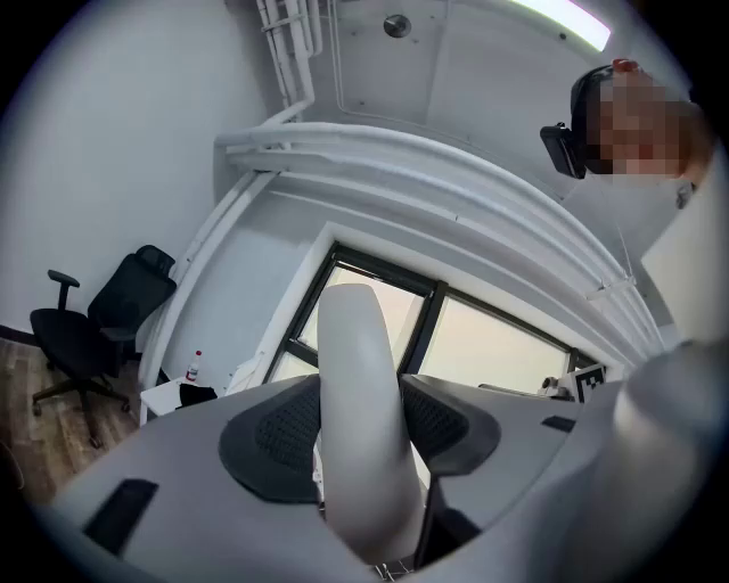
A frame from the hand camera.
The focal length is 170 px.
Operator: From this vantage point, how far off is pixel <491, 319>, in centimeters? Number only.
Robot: 121.5
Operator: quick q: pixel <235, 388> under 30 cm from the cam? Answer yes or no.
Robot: no
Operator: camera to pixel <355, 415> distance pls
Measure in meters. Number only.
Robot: 0.082
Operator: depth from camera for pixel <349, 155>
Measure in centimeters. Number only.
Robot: 86.1
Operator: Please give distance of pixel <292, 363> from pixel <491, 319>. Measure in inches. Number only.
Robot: 65.1
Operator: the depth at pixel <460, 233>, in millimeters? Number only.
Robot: 1033
